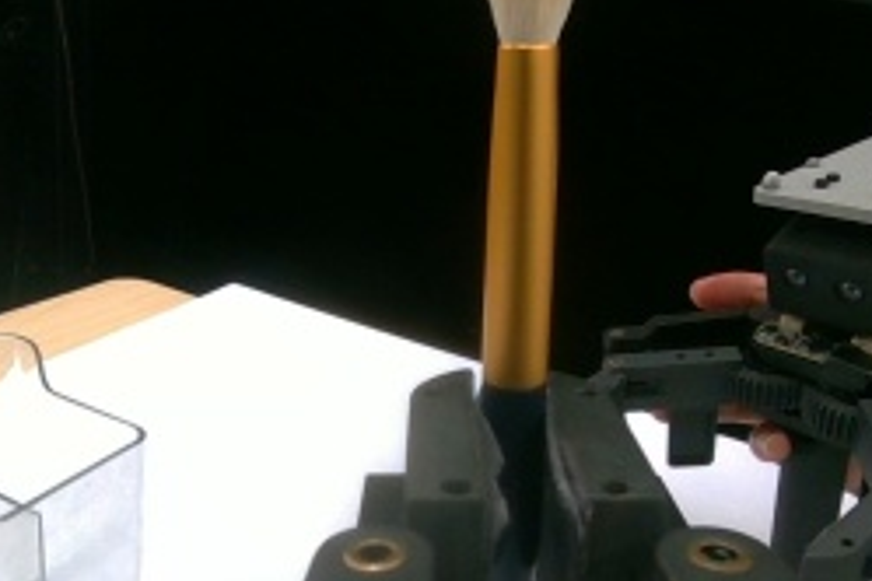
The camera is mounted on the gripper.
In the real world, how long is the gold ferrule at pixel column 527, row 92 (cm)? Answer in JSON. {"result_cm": 3.9}
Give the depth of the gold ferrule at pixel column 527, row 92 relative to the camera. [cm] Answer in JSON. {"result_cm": 8.5}
